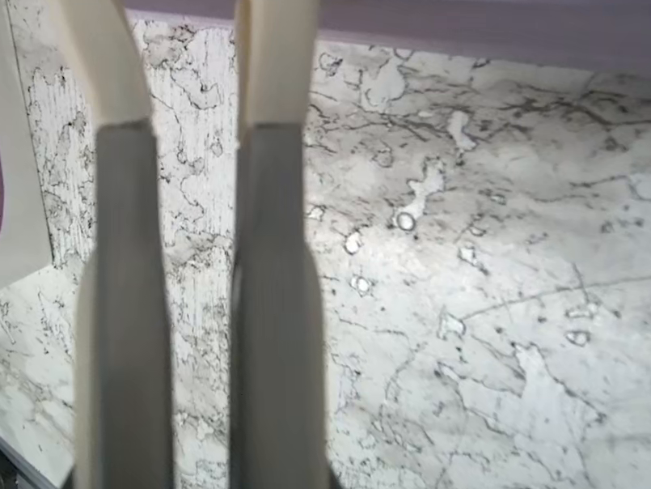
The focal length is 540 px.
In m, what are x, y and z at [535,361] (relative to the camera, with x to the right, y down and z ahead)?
(0.054, 0.027, 0.171)

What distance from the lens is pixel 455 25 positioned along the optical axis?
13.6cm

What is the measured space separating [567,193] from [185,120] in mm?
122

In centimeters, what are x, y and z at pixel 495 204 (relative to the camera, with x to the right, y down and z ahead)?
(4.3, -1.1, 15.8)

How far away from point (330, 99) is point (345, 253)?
0.156 feet

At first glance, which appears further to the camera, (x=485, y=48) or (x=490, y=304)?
(x=490, y=304)

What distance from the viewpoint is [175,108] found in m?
0.194

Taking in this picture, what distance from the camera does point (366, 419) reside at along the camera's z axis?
0.677ft

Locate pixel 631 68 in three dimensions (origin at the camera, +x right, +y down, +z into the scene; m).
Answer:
(0.060, -0.034, 0.120)

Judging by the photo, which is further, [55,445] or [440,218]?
[55,445]

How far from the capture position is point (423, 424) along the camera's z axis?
0.196 m

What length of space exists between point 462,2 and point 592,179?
50 mm

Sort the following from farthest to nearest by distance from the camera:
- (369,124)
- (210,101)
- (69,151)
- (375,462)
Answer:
(69,151)
(375,462)
(210,101)
(369,124)

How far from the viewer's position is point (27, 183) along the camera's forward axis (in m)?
0.244

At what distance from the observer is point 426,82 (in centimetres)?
15.2

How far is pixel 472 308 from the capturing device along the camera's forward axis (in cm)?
17.3

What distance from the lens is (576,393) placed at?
0.169 meters

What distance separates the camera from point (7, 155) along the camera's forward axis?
0.752 feet

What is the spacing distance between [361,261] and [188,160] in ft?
0.238

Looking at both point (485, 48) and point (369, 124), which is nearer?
point (485, 48)

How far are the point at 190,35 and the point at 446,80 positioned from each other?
0.088 meters

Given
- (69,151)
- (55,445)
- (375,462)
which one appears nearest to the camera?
(375,462)

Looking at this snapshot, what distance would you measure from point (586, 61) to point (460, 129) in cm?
3.6
